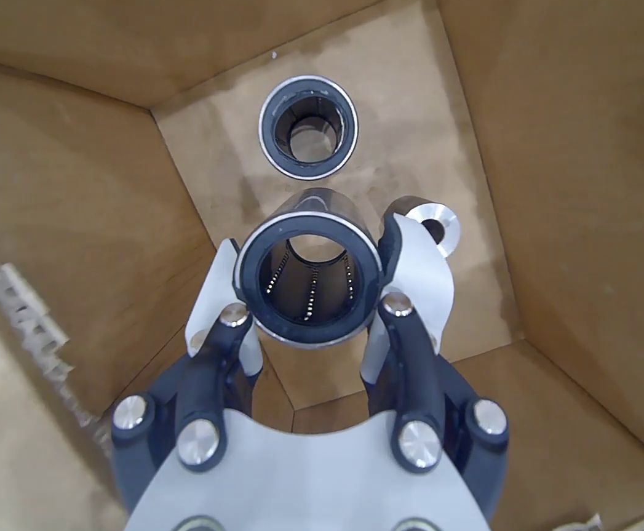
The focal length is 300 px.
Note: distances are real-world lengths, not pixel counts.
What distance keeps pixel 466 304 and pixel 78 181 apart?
26.9 centimetres

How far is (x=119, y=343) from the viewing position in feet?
0.406

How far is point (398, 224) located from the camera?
106 millimetres

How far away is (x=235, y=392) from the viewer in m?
0.081

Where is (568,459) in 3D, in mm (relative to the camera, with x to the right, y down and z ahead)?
(137, 109, 160)

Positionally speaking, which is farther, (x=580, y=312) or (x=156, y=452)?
(x=580, y=312)

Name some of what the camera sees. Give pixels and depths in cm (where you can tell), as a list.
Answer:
- round bore (440, 229): 17.9 cm
- black end ring (312, 295)

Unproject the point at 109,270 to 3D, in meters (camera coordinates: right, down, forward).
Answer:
(-0.096, 0.002, 0.129)

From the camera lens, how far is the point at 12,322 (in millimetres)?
90

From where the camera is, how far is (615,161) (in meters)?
0.106

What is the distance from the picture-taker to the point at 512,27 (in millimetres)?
125

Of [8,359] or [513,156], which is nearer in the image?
[8,359]

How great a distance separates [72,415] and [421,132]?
0.781 feet

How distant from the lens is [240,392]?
3.30 inches

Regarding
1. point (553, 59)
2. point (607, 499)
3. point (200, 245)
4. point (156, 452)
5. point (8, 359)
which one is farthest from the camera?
point (200, 245)

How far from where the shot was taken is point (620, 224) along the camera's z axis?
11.6cm

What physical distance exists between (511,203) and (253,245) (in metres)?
0.184

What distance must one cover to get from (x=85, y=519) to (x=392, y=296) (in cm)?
14.5
